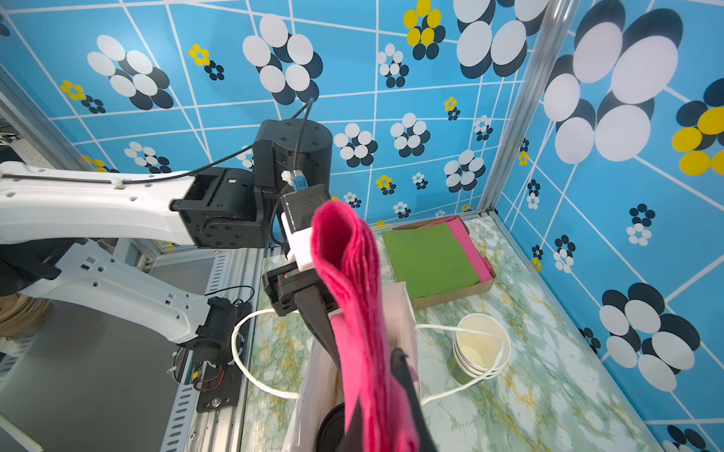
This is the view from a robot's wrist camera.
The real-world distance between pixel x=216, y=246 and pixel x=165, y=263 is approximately 571 millimetres.
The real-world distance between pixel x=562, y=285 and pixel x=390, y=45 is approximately 663 millimetres.
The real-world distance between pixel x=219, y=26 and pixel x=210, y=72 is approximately 80 millimetres.
